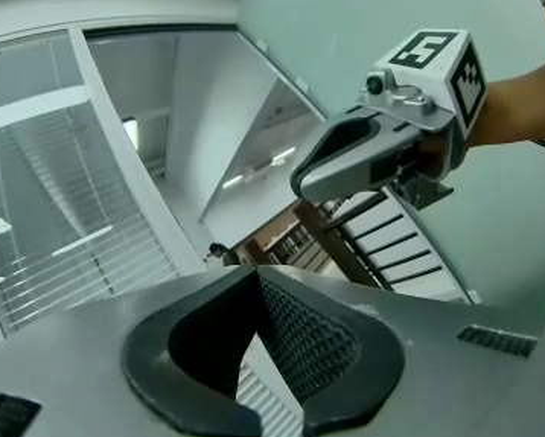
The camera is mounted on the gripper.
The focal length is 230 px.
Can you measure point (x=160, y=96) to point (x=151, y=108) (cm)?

22.3 cm

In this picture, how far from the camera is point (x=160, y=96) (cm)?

252.8 cm

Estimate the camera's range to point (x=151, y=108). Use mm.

2602 mm

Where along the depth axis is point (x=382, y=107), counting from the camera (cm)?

18.3 cm

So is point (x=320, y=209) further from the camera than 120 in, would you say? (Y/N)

N

